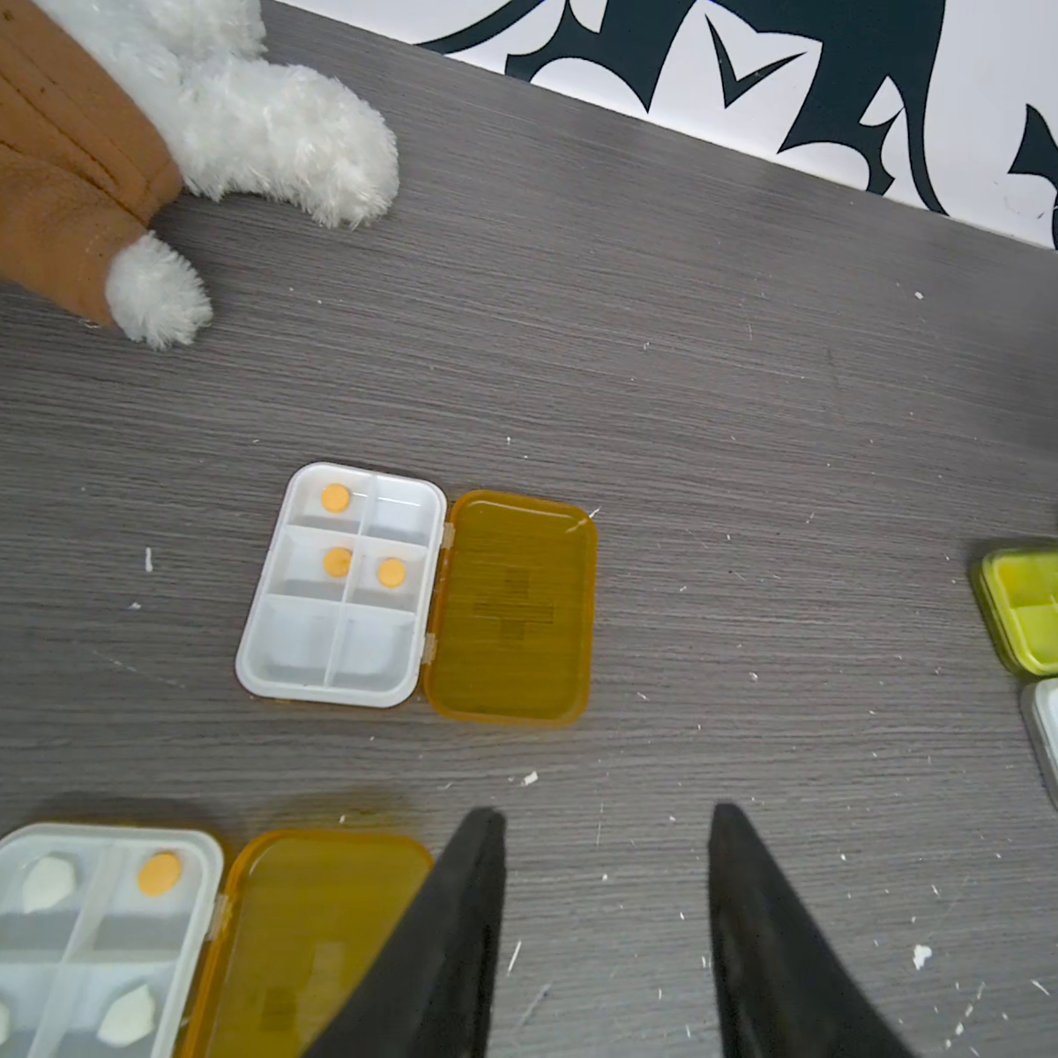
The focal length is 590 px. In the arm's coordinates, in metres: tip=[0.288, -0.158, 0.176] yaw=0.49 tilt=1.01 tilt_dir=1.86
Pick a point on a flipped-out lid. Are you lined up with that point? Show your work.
Flipped-out lid: at (516, 582)
Spot straight below the gripper: (465, 854)
Offset right in the image ≈ 0.013 m
Offset up in the image ≈ 0.107 m
Image right, in the arm's axes = (cos(yaw), sin(yaw)) = (cos(0.49), sin(0.49)) = (0.882, 0.471)
Image up, in the arm's axes = (-sin(yaw), cos(yaw)) = (-0.471, 0.882)
Move = offset right · image right + offset up · image up = 0.013 · (0.882, 0.471) + 0.107 · (-0.471, 0.882) = (-0.039, 0.100) m
New position = tip + move = (0.288, -0.158) + (-0.039, 0.100) = (0.249, -0.058) m
Distance to move = √((-0.039)² + 0.100²) = 0.107 m
Lined up (within 0.02 m)? 0.107 ≥ 0.02, so no
